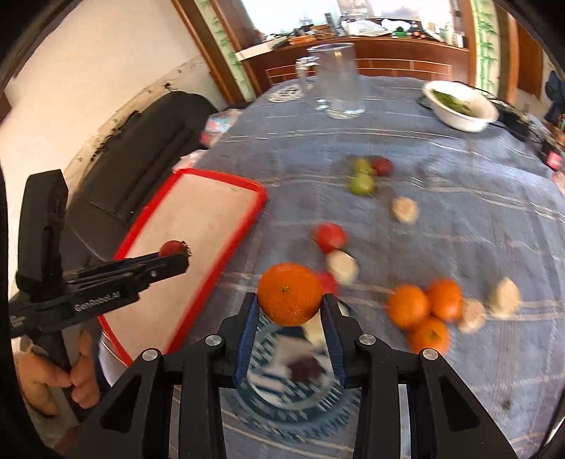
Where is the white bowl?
The white bowl is on the table, to the right of the clear jug.
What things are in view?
Fruits and vegetables, red-rimmed tray, clear jug, white bowl, black chair, grippers, a hand
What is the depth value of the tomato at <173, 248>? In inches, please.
Roughly 7.1 in.
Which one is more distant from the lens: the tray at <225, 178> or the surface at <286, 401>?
The tray at <225, 178>.
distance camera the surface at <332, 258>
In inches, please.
Roughly 7.7 in.
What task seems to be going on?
Picking up produce from a table
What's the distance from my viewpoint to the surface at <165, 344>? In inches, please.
Roughly 8.6 in.
